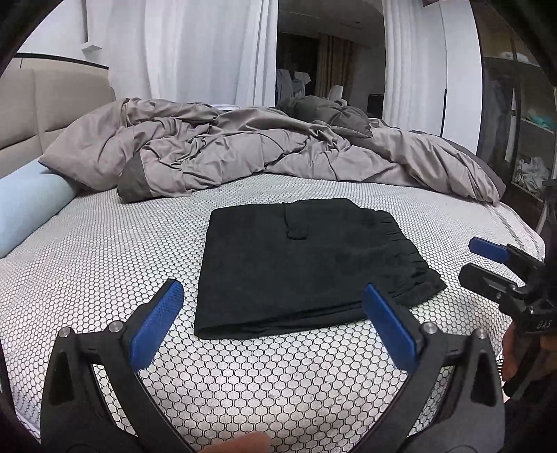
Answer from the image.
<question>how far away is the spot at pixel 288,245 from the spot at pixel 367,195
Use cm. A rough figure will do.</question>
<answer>43 centimeters.</answer>
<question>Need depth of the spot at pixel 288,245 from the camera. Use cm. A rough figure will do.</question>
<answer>31 centimeters.</answer>
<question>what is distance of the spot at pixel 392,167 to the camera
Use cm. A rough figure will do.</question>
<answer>66 centimeters.</answer>
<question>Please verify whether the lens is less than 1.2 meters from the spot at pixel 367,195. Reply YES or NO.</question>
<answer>YES.</answer>
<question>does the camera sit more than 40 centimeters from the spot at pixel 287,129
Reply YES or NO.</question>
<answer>YES.</answer>
